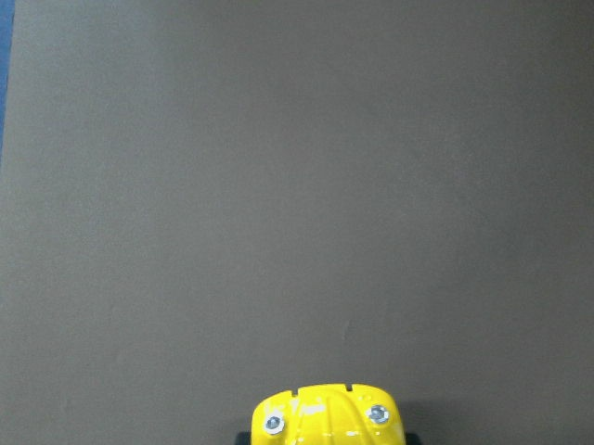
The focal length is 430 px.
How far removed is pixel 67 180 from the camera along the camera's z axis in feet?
0.679

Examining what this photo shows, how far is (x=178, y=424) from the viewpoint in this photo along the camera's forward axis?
185mm

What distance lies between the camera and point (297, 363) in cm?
19.1

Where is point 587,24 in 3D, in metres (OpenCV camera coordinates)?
(0.155, -0.108, 0.229)

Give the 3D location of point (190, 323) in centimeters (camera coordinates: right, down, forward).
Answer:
(-4.8, 4.4, 19.4)

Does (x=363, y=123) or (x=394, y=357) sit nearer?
(x=394, y=357)

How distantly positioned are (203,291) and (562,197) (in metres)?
0.177

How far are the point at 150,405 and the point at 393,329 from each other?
0.111m

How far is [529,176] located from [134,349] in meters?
0.203

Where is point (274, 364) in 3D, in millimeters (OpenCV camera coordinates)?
(-10, 62, 191)

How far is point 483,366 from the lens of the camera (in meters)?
0.192

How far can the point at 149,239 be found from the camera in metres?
0.202

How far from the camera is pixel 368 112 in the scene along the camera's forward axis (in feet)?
0.711

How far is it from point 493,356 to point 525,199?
0.076m

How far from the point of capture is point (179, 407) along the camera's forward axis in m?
0.186

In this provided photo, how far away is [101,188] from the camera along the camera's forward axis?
8.12 inches

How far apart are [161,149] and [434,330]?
0.154 metres

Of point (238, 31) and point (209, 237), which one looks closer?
point (209, 237)

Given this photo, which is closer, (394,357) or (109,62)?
(394,357)

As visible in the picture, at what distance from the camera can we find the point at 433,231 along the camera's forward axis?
0.204 metres

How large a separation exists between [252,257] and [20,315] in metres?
0.107
